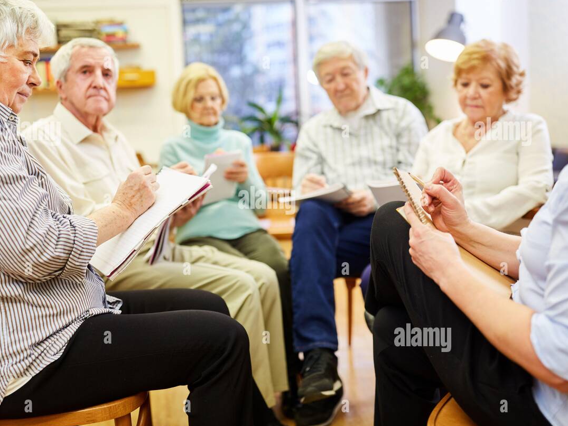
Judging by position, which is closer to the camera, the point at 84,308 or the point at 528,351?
the point at 528,351

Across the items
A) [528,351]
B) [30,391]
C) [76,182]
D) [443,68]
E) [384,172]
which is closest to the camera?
[528,351]

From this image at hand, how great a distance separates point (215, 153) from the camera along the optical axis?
2368mm

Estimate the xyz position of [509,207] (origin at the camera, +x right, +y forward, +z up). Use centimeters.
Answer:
(76, 204, 2)

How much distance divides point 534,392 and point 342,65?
5.99 feet

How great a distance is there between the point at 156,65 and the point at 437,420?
4.90 m

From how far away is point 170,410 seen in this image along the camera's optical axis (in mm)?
2118

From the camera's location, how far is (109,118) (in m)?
5.43

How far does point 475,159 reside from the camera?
2193mm

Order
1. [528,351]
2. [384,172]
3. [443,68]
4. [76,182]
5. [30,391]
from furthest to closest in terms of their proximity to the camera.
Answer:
[443,68], [384,172], [76,182], [30,391], [528,351]

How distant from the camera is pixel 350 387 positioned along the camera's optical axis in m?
2.25

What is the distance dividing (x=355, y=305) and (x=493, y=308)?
7.61 ft

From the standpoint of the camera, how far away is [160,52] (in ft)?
17.8

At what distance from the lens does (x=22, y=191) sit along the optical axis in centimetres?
107

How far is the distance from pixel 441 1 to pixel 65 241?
15.6 ft

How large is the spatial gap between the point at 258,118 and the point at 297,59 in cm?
80

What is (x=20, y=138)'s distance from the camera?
1256mm

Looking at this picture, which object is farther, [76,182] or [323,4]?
[323,4]

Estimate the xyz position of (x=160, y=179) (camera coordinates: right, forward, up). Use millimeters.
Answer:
(-320, 1538, 85)

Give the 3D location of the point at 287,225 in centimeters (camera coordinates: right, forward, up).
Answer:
(2, 300, -7)

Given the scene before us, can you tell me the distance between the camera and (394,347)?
127 cm

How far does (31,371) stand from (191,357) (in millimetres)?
305

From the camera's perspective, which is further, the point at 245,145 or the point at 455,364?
the point at 245,145
